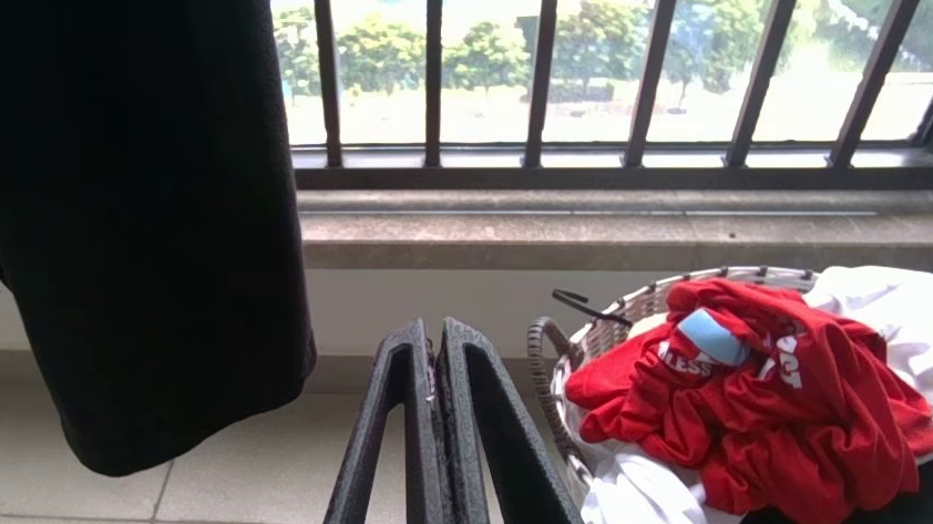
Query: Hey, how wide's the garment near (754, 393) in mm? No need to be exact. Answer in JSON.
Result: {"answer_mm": 152}
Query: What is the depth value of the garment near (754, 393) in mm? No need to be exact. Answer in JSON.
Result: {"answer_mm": 503}
